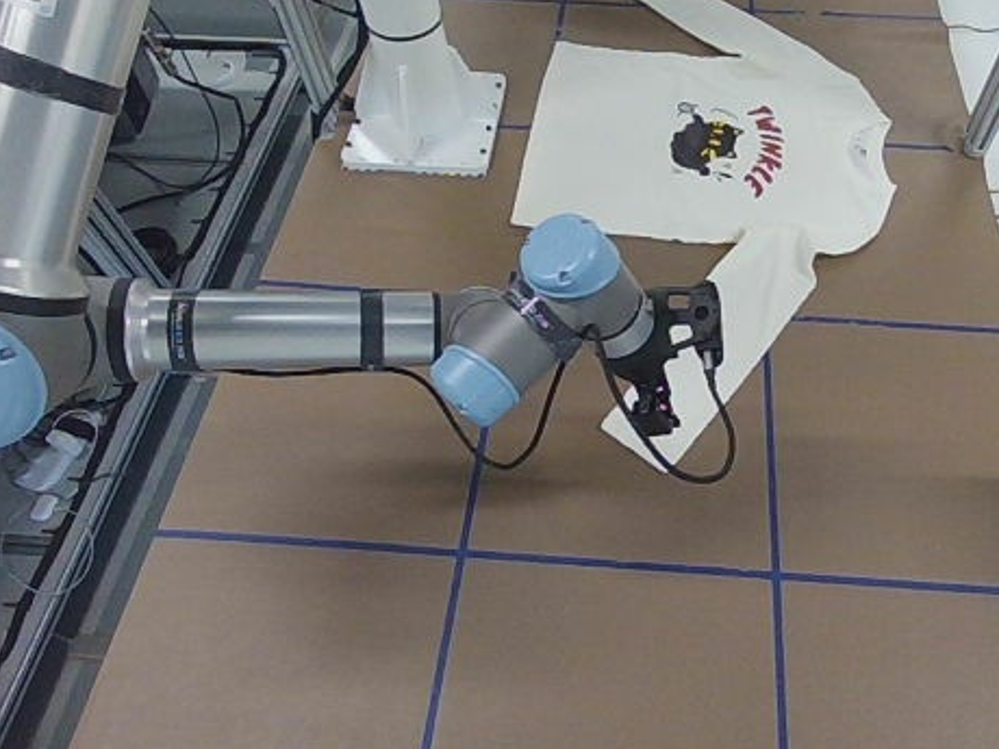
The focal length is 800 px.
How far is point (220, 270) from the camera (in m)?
2.275
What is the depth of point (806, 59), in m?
1.599
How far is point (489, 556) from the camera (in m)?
1.021
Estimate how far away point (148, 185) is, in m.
2.425
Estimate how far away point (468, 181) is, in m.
1.401
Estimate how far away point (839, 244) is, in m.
1.307
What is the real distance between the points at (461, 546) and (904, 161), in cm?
101.0
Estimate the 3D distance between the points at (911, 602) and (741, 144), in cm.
83.1
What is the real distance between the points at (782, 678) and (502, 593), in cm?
35.0
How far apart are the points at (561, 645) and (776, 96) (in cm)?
107.4
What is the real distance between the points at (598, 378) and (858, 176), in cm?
61.3
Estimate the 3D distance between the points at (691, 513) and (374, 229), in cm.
71.0
